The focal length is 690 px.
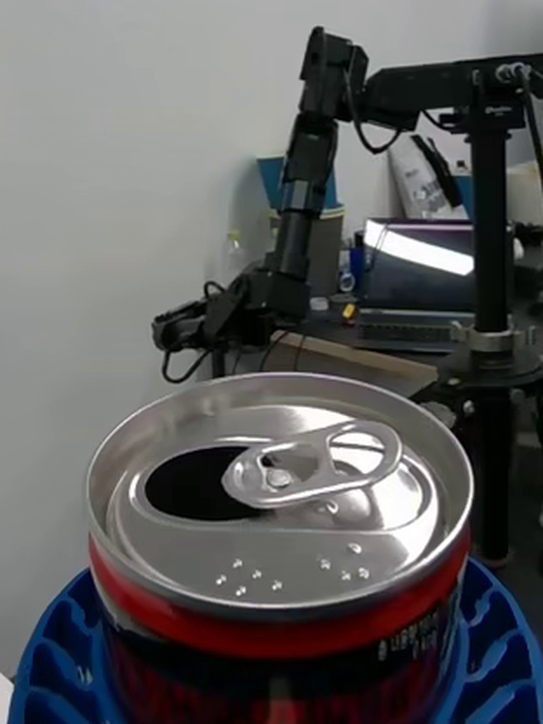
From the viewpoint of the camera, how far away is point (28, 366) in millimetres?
1384

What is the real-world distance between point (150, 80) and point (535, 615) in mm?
1603

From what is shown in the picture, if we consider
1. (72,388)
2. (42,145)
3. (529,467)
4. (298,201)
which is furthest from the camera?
(529,467)

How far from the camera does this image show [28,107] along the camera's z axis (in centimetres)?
127.3

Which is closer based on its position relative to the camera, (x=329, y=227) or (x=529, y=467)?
(x=329, y=227)

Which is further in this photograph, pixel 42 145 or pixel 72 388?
pixel 72 388

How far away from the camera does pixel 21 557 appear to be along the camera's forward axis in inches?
57.50

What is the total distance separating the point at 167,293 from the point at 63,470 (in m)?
0.469

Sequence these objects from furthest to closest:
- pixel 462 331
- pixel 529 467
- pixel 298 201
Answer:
1. pixel 529 467
2. pixel 462 331
3. pixel 298 201

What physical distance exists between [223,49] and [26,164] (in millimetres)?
609

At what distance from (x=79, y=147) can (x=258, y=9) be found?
0.657m

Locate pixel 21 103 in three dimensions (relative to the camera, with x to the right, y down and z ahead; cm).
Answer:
(-46.8, -48.5, 126.3)

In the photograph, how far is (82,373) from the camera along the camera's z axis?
148.7cm

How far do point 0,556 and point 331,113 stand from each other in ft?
3.913

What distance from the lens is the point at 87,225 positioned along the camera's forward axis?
1.426 metres

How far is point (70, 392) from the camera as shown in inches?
57.98

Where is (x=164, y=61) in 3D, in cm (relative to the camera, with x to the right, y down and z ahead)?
(-23.8, -66.8, 149.3)

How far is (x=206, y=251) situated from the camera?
66.97 inches

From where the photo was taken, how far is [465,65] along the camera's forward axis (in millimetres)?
567

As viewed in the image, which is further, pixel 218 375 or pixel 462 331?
pixel 218 375

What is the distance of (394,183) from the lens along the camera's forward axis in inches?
91.98

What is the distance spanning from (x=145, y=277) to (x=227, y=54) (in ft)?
1.916

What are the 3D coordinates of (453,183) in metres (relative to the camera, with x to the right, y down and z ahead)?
(0.633, -0.622, 2.356)
